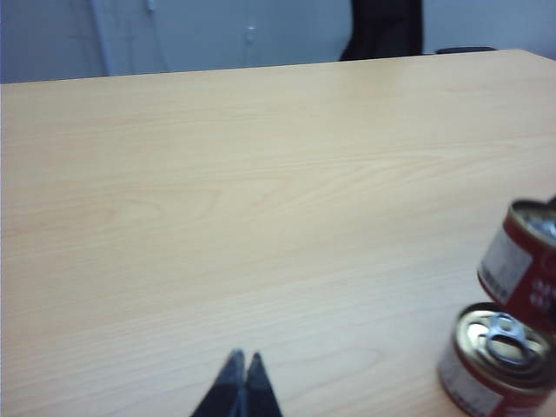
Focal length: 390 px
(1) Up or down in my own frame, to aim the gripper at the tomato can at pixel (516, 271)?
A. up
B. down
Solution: B
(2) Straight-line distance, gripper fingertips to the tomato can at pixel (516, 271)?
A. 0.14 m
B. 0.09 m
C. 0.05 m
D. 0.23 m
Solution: A
